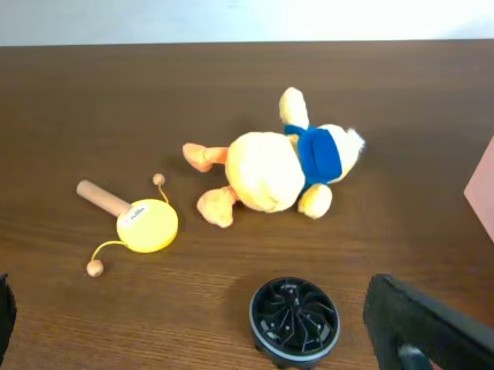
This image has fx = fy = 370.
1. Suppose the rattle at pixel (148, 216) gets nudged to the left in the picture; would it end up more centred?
No
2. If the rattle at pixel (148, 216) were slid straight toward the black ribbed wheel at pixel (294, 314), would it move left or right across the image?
Right
